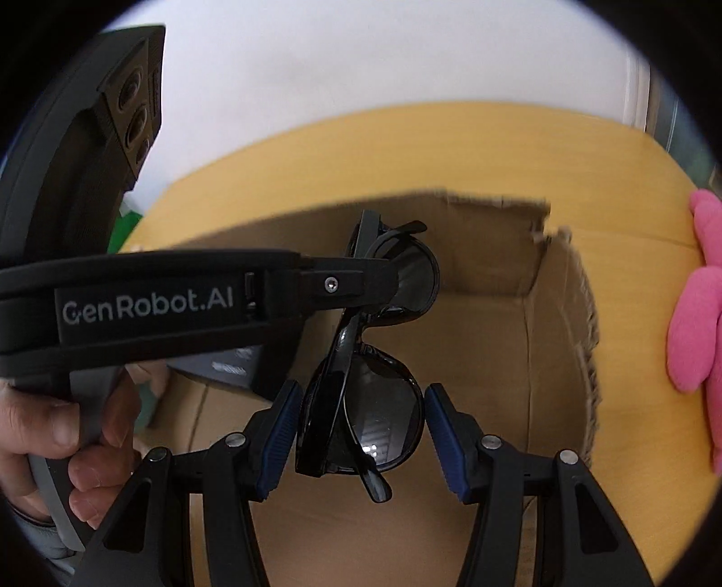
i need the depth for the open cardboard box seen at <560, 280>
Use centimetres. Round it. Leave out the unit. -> 12
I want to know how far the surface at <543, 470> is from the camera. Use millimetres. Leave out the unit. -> 62
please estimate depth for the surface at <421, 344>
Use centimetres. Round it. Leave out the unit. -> 19
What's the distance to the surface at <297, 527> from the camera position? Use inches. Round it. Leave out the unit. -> 6
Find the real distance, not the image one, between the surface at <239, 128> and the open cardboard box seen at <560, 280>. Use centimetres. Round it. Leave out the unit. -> 73
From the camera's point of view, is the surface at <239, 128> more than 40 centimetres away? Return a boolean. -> True
